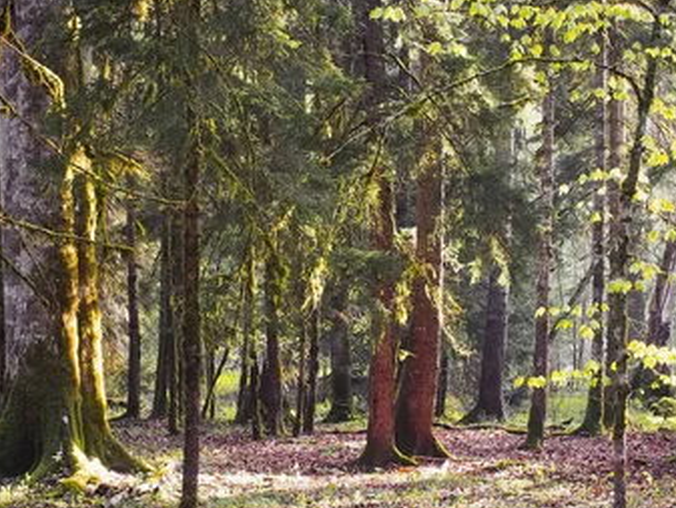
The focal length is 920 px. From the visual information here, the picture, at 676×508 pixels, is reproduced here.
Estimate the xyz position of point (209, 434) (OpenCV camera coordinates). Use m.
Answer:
(-2.97, 4.18, 21.02)

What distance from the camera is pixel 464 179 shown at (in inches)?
695

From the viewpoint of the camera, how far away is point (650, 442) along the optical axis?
18.7 meters

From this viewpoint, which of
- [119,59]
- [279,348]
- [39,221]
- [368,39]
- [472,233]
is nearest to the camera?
[119,59]

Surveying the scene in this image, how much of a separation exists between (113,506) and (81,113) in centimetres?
507

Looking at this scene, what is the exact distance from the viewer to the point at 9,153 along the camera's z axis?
12.3 m

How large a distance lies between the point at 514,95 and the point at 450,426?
997cm

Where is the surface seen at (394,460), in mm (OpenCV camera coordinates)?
(957, 3520, 15382)

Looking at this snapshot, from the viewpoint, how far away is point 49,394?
12.0 meters

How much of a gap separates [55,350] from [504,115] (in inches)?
314

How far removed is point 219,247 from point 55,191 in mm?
3140

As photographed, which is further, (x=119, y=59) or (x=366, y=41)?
(x=366, y=41)

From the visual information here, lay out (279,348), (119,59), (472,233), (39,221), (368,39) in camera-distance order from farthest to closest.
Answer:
(279,348) → (472,233) → (368,39) → (39,221) → (119,59)

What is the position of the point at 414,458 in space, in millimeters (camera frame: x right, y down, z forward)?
(1338, 3591, 15839)

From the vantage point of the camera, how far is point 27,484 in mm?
11284

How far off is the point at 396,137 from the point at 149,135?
767 cm

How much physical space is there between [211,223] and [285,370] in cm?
1030

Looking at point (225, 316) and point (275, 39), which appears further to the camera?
point (225, 316)

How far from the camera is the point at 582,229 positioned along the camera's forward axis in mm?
22372

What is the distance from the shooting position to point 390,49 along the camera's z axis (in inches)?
688

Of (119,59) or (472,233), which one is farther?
(472,233)

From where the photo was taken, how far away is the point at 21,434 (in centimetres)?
1207

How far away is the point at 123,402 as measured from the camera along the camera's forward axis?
31.1m
